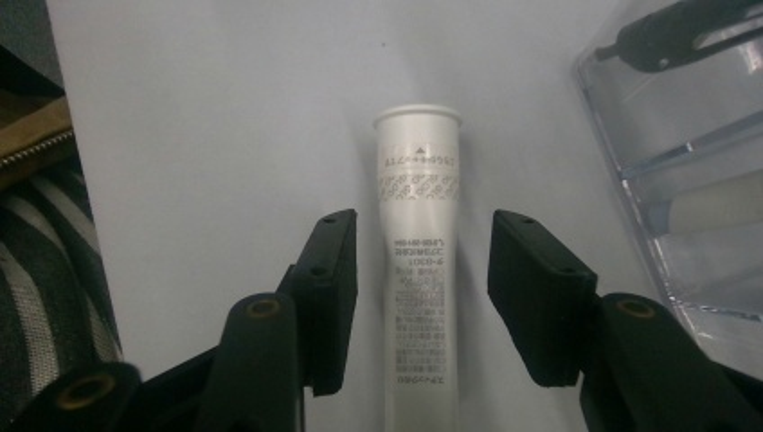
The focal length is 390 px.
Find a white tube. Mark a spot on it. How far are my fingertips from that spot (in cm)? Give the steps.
Where the fingertips would meet: at (411, 245), depth: about 11.2 cm
White tube: at (416, 128), depth: about 10.6 cm
Ahead = object depth - fingertip depth = 10.6 - 11.2 = -0.6 cm
Right of the fingertips: about 0.1 cm
Down from the fingertips: about -3.2 cm
Total distance = sqrt(ahead^2 + right^2 + down^2) = sqrt((-0.6)^2 + 0.1^2 + (-3.2)^2) = 3.3 cm
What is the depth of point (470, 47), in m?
0.133
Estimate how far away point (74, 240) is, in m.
0.191
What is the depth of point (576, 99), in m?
0.129
